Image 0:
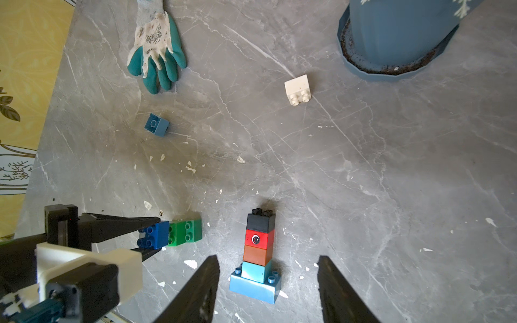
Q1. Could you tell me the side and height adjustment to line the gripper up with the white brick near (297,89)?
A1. right 4.4 cm, up 6.0 cm

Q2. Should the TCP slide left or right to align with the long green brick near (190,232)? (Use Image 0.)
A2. left

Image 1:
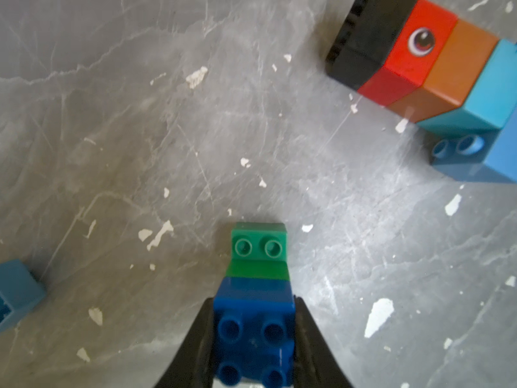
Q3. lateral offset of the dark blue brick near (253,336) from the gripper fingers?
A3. right 0.2 cm

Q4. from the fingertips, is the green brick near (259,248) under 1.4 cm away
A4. no

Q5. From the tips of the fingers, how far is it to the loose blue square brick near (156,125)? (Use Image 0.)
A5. roughly 34.2 cm

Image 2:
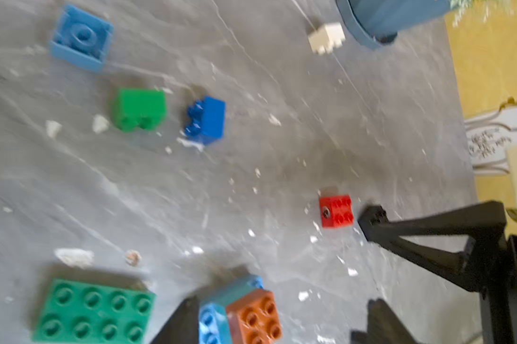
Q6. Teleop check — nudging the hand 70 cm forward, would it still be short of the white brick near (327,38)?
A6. no

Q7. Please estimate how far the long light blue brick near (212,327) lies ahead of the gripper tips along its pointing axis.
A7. roughly 9.1 cm

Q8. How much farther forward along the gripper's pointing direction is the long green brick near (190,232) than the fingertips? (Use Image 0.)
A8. roughly 14.3 cm

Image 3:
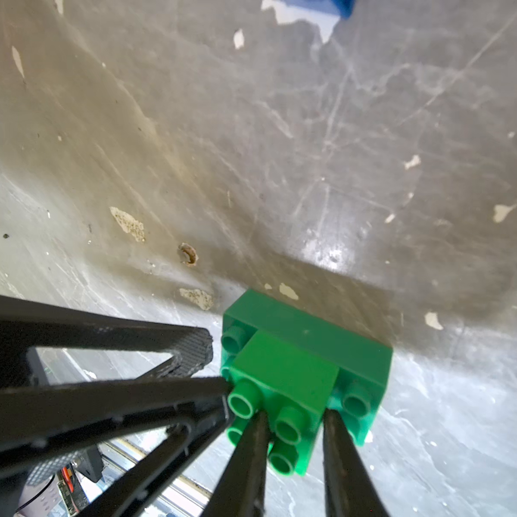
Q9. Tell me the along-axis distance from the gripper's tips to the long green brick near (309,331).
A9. roughly 1.7 cm

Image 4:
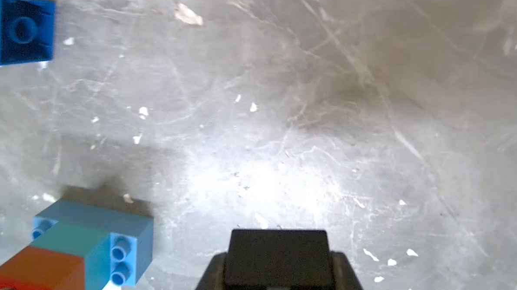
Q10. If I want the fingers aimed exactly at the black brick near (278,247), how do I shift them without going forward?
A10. right 0.1 cm, up 1.5 cm

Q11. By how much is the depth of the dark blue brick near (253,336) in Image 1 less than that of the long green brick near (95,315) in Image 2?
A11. 11.7 cm

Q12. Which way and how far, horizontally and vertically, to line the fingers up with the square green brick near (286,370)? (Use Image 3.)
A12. left 0.1 cm, up 1.9 cm

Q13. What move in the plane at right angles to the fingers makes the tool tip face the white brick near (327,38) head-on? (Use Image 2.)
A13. right 6.0 cm, up 1.5 cm

